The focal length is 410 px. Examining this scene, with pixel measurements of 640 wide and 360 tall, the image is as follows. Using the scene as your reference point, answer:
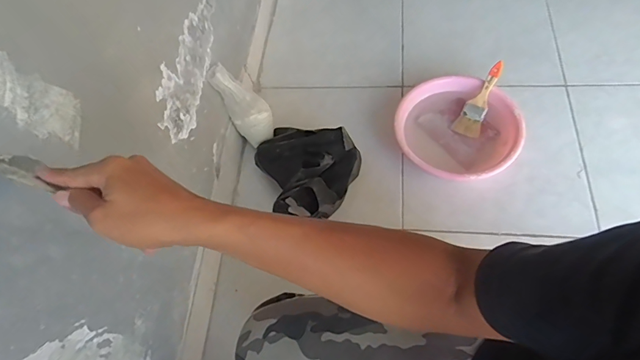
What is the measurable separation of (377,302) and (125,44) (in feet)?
1.576

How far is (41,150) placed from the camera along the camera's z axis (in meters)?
0.428

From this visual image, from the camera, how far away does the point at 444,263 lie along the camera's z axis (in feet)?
1.197

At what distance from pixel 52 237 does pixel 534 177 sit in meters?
0.902

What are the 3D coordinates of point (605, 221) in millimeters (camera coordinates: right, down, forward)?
(601, 87, 863)

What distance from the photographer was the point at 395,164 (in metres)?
1.022

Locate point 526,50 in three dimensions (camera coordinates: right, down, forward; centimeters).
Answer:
(56.0, -35.1, 111.3)

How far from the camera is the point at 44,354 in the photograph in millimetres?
428

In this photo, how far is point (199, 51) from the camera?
2.642 feet

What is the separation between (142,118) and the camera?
61.4cm

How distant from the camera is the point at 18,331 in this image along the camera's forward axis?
39.6 centimetres

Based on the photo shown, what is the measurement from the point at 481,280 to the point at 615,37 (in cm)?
108.8

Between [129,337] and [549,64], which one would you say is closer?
[129,337]

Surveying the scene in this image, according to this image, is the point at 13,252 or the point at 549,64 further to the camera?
the point at 549,64

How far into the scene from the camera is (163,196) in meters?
0.331

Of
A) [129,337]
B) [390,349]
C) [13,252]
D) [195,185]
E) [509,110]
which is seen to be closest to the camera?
[13,252]

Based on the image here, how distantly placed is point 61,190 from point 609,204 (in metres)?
0.988

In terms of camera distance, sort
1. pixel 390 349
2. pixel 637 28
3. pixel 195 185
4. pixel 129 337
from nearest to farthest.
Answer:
pixel 390 349 < pixel 129 337 < pixel 195 185 < pixel 637 28

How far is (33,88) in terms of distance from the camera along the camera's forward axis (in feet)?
1.367

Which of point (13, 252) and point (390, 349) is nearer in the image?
point (13, 252)

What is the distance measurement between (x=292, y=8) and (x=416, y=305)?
1.161m

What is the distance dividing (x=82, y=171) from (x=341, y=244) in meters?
0.234

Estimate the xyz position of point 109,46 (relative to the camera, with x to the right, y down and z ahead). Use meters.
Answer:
(-0.273, -0.173, 0.530)
